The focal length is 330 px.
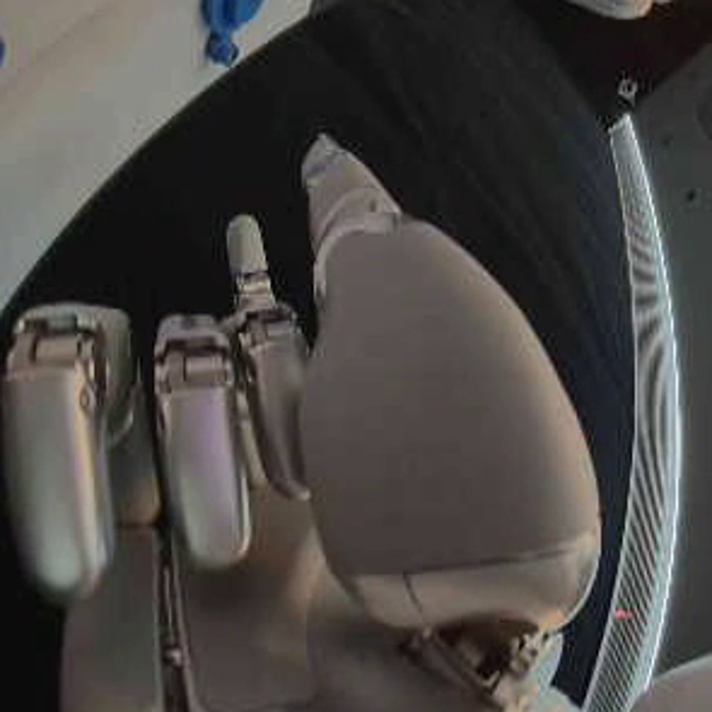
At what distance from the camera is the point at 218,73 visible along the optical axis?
0.214 meters

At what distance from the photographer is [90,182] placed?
6.11 inches

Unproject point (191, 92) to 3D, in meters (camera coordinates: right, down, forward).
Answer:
(-0.132, -0.164, 0.200)

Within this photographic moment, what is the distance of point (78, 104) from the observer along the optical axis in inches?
4.26

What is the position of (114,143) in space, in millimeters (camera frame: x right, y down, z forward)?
(-160, -106, 156)

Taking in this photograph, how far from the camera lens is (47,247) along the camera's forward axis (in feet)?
0.478

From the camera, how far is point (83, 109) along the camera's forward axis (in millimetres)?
113

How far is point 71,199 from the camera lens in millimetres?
146

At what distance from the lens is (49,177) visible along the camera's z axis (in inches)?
4.63

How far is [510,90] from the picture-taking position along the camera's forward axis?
44.21 inches

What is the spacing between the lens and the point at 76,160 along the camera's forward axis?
0.430ft
